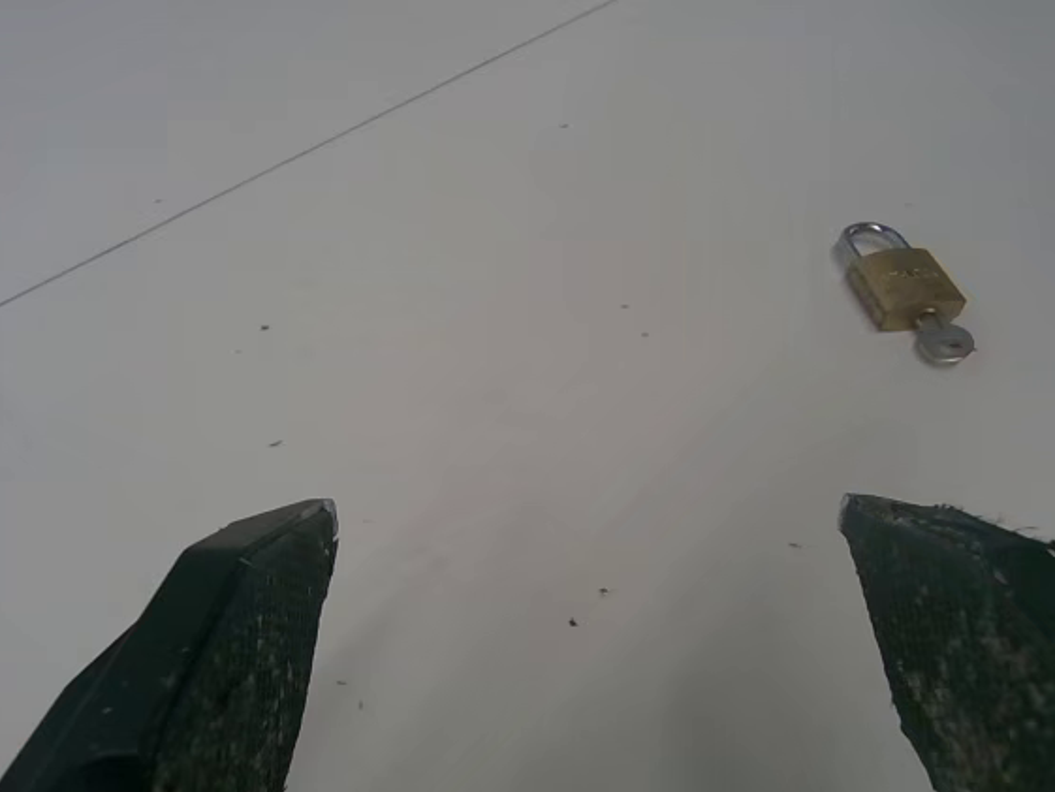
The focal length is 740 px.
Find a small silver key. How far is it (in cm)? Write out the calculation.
Location: (946, 339)
Edges: (917, 334), (969, 354)
Size in pixels = √((969 − 917)² + (354 − 334)²) = 56 px
True size ≈ 1.4 cm
Depth = focal length × true size / size in pixels = 740 × 1.4 / 56 = 18.5 cm
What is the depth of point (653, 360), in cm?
18.8
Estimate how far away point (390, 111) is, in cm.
26.5
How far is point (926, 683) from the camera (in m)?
0.081
